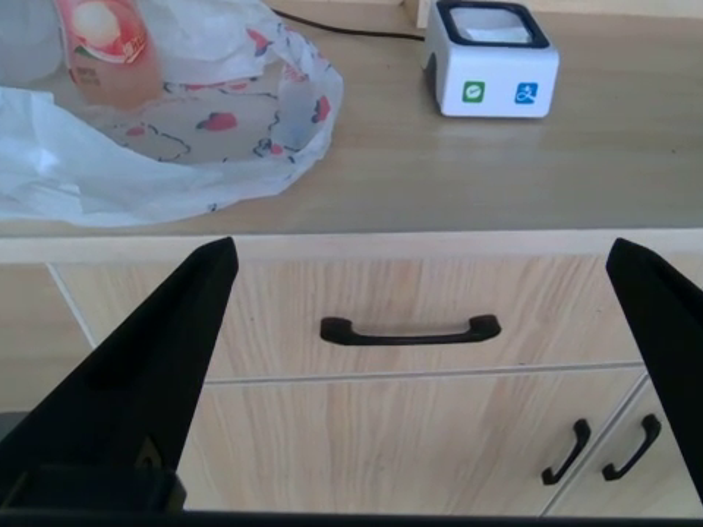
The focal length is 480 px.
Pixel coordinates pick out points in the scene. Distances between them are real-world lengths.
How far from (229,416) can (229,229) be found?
0.20 m

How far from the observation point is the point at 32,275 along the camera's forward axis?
0.974 feet

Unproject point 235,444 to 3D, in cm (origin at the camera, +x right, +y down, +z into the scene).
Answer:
(-10.3, 16.3, 43.9)

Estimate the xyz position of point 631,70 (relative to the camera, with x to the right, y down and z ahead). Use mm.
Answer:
(305, -209, 496)

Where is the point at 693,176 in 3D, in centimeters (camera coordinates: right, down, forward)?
(25.7, -6.5, 33.8)

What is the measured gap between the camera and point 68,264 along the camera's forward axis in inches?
11.41

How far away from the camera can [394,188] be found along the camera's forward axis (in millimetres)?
313

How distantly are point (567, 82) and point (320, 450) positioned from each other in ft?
1.43

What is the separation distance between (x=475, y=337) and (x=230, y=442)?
0.812 ft

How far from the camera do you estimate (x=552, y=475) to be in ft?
1.67

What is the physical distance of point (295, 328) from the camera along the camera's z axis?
330mm

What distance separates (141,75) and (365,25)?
309 millimetres

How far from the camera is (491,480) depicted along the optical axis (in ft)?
1.72

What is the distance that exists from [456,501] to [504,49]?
1.611 feet

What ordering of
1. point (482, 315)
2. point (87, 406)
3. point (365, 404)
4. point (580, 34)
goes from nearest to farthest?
point (87, 406)
point (482, 315)
point (365, 404)
point (580, 34)

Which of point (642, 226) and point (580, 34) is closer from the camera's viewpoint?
point (642, 226)

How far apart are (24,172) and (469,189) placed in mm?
241

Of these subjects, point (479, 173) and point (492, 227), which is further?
point (479, 173)

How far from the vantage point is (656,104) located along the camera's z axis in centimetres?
43.3

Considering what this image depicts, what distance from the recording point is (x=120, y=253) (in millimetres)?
280

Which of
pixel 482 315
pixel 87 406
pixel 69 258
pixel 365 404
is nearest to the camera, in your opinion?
pixel 87 406

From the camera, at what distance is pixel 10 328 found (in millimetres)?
335

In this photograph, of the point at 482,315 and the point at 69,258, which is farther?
the point at 482,315
